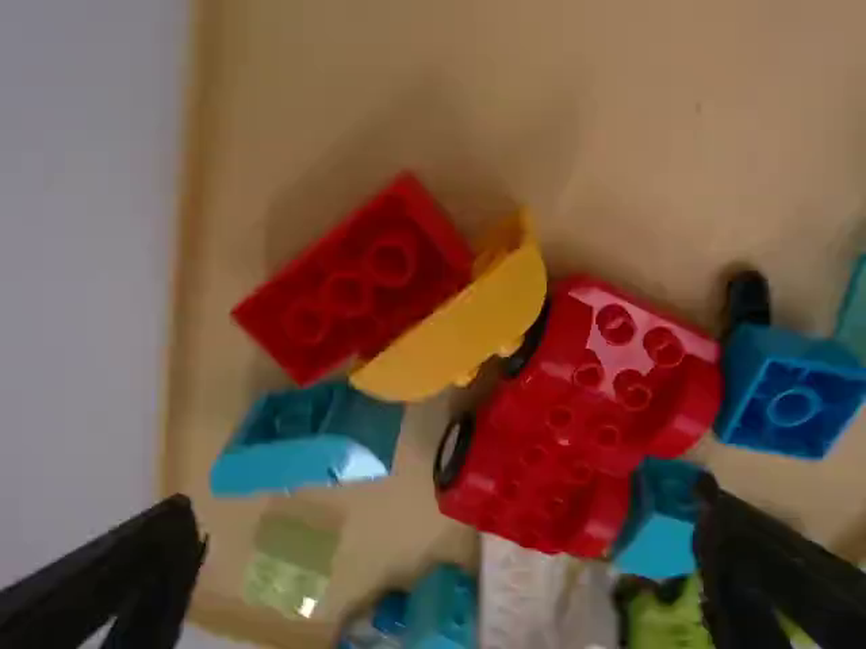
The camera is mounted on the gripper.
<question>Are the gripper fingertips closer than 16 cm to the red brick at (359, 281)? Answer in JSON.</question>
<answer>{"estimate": true}</answer>
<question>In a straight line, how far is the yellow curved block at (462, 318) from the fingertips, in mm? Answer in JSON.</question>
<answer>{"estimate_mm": 58}</answer>
